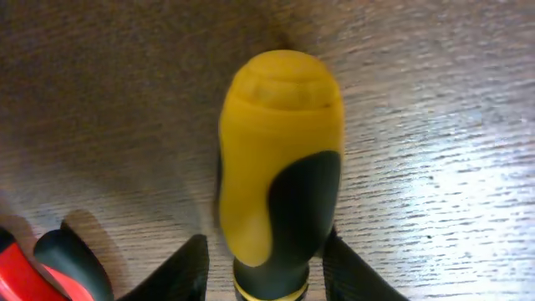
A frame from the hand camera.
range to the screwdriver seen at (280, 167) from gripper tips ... 4 centimeters.
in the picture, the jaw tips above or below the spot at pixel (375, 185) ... Below.
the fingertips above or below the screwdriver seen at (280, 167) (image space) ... Below.
